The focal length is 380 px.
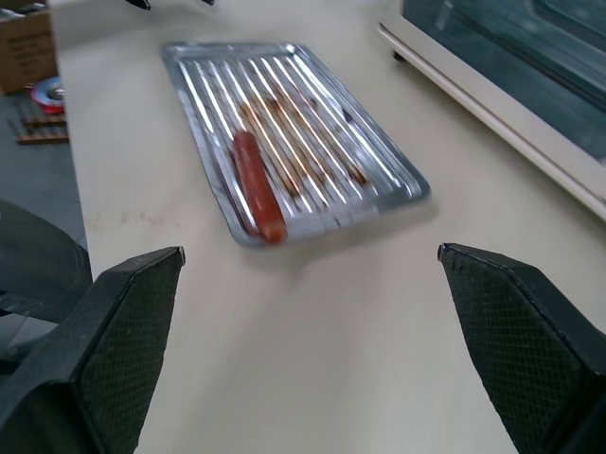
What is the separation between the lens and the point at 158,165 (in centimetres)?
26.9

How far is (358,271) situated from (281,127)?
14.3cm

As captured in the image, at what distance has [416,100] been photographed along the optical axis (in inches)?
14.28

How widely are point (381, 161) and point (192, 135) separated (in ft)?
0.48

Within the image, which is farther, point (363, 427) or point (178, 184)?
point (178, 184)

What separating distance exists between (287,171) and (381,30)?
0.664 feet

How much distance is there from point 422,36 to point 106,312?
36.0 centimetres

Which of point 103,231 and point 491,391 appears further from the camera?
point 103,231

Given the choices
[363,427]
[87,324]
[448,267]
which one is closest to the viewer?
[87,324]

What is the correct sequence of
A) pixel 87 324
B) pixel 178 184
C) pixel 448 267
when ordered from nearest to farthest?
1. pixel 87 324
2. pixel 448 267
3. pixel 178 184

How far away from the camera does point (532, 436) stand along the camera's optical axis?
0.217 feet

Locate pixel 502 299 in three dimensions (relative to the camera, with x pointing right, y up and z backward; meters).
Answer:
(0.041, -0.015, -0.075)

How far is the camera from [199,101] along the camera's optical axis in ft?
1.00

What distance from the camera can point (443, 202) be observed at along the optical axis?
10.96 inches

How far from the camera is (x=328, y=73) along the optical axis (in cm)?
35.9

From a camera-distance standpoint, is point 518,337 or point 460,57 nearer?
point 518,337

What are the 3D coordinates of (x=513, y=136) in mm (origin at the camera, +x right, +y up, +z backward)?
(174, 73, -299)

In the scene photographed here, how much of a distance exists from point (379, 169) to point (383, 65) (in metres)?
0.17

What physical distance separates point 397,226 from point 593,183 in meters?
0.14

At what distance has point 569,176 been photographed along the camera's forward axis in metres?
0.28

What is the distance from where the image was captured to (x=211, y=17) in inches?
16.63

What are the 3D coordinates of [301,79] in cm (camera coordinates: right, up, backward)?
(0.3, 13.8, -35.0)

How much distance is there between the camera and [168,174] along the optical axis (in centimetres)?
26.4
